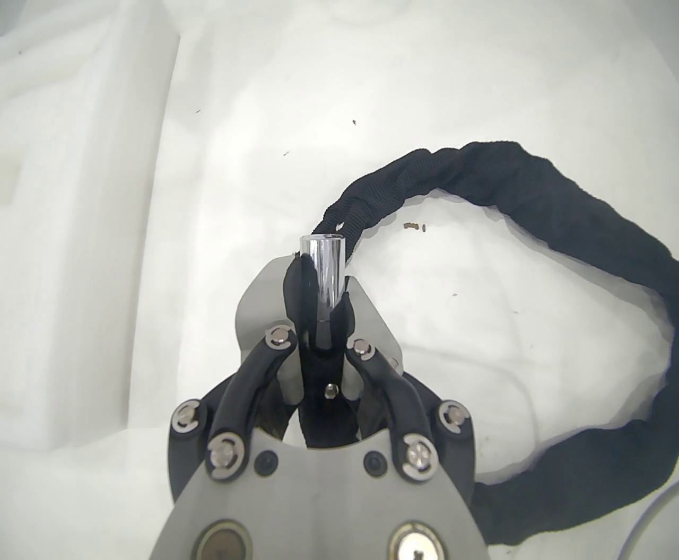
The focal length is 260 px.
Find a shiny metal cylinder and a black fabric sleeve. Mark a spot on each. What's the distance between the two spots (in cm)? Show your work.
Shiny metal cylinder: pixel (323, 270), depth ~ 10.1 cm
Black fabric sleeve: pixel (557, 212), depth ~ 11.8 cm
Difference in the image plane ~ 11.8 cm
Depth difference = 11.8 - 10.1 = 1.7 cm
Straight-line distance = sqrt(difference in the image plane**2 + depth difference**2) = sqrt(11.8**2 + 1.7**2) = 11.9 cm
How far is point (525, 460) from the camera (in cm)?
11.3
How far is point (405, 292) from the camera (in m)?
0.133
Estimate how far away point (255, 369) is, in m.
0.075
